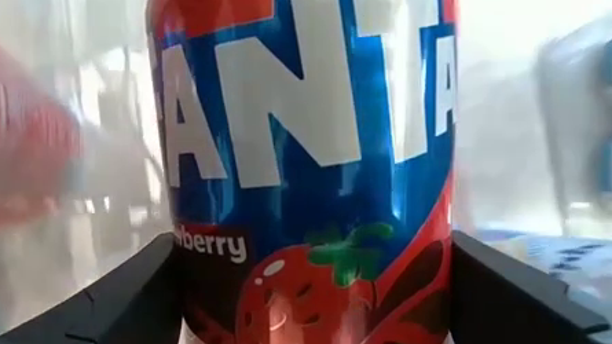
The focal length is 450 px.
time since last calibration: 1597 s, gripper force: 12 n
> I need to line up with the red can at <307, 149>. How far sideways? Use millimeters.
5 mm left
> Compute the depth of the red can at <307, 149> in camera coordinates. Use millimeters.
74 mm
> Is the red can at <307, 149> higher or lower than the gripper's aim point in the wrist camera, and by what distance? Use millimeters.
34 mm up
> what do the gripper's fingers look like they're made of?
they look like black plastic or rubber.
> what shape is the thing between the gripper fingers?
a cylinder
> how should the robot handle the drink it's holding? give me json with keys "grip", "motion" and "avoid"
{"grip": "firm but gentle around the sides", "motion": "slow and steady, kept upright", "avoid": "squeezing hard, shaking or dropping it"}
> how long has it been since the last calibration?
1597 s
